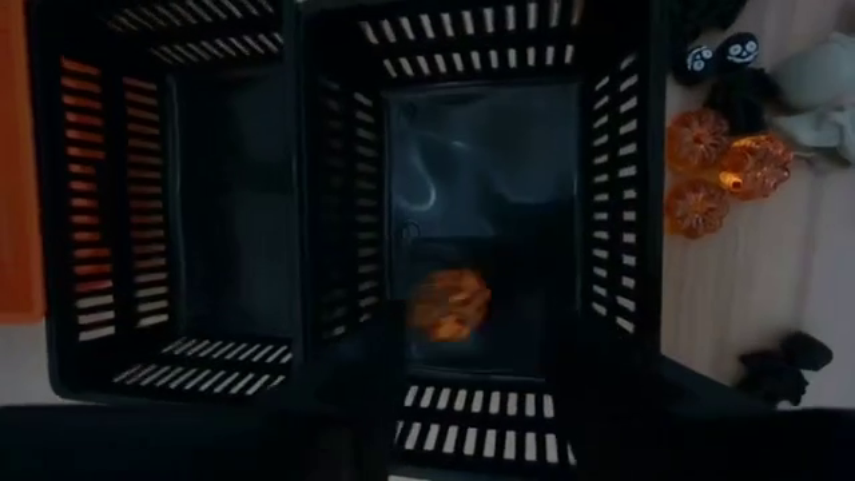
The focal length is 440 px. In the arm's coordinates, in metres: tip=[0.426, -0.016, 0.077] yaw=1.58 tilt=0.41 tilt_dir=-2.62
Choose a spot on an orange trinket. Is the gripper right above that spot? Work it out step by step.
Orange trinket: pixel (449, 301)
Going straight down, the gripper lands at: (493, 286)
Gap right in the picture ~ -0.017 m
Gap up in the picture ~ -0.006 m
Picture right, in the arm's axes = (cos(yaw), sin(yaw)) = (cos(1.58), sin(1.58)) = (-0.009, 1.000)
Picture up, in the arm's axes = (-sin(yaw), cos(yaw)) = (-1.000, -0.009)
Move = gap right * picture right + gap up * picture up = -0.017 * (-0.009, 1.000) + (-0.006) * (-1.000, -0.009) = (0.006, -0.017) m
New position = tip + move = (0.426, -0.016) + (0.006, -0.017) = (0.432, -0.033) m
Distance to move = sqrt(0.006**2 + (-0.017)**2) = 0.018 m
Lined up (within 0.02 m)? 0.018 < 0.02, so yes
